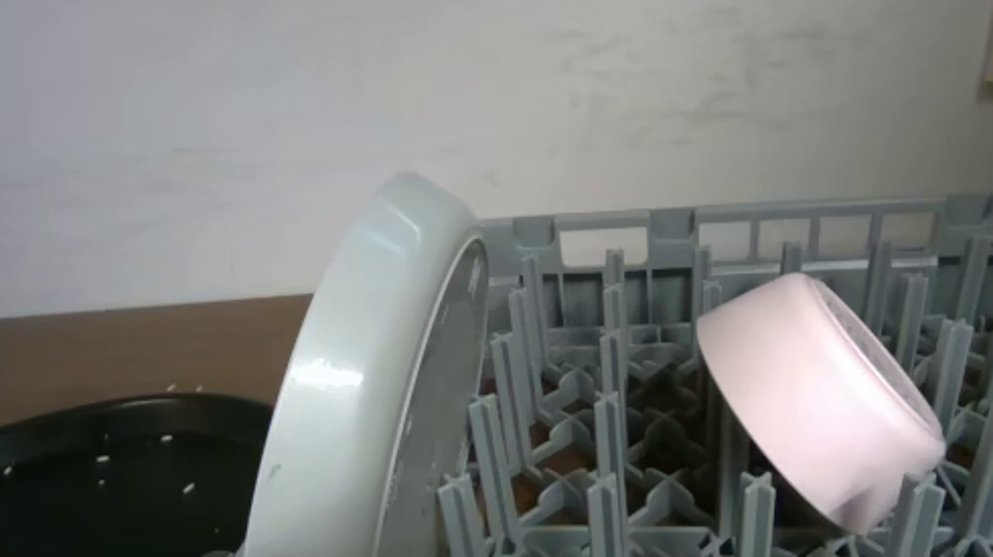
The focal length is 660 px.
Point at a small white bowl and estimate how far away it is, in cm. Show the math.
Pixel: (831, 410)
Edge pixels: (737, 297), (898, 490)
Size in pixels = sqrt((898 - 737)^2 + (490 - 297)^2) = 251 px
Physical size ≈ 10.3 cm
Depth = focal length * physical size / size in pixels = 660 * 10.3 / 251 = 27.1 cm
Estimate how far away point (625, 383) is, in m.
0.41
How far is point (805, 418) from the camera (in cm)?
25.6
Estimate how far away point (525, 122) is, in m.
0.57
